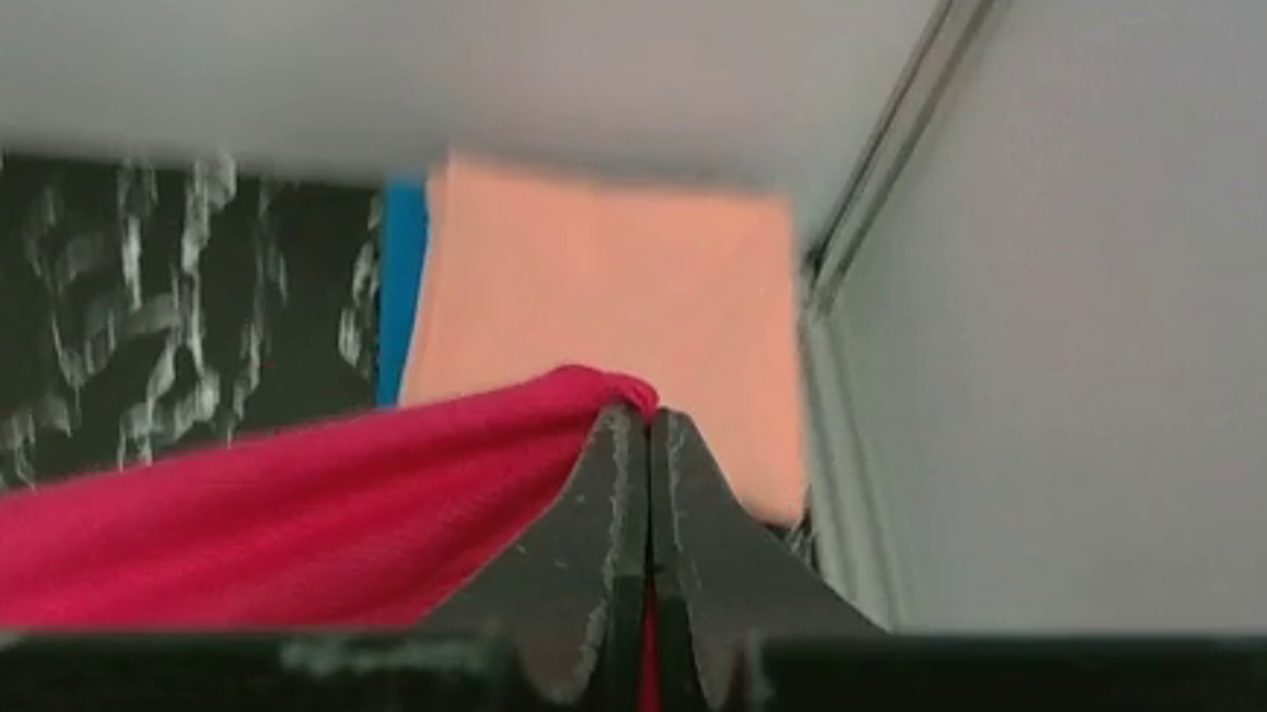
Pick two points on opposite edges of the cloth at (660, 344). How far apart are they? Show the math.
Real span ≈ 22.6 cm
Endpoints: (418, 313), (797, 363)
Span in the image = √((797 − 418)² + (363 − 313)²) = 382 px
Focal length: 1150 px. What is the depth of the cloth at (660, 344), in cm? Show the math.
Depth = focal length × real span ÷ span in the image = 1150 × 22.6 ÷ 382 = 68.0 cm
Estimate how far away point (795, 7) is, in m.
0.69
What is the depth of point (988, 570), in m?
0.63
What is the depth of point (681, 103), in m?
0.75
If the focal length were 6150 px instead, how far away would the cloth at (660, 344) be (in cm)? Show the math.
Depth = focal length × real span ÷ span in the image = 6150 × 22.6 ÷ 382 = 363.8 cm
